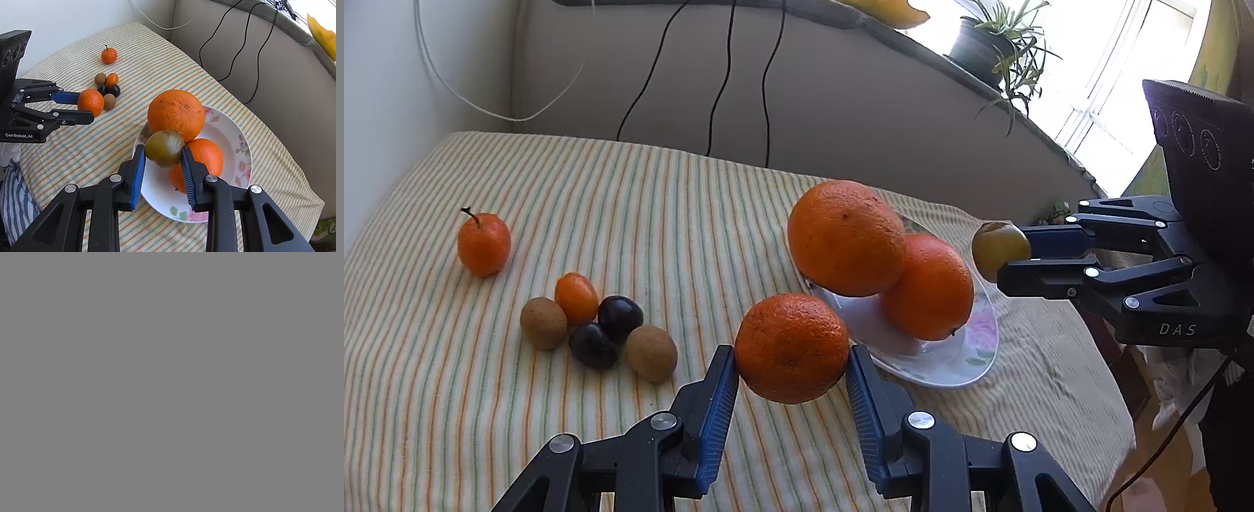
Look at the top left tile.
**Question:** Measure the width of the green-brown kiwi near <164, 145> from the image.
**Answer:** 3 centimetres

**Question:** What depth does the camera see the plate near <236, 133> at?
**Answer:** 22 centimetres

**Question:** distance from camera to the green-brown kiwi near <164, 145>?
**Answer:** 11 centimetres

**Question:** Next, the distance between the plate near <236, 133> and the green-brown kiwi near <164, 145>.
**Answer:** 16 centimetres

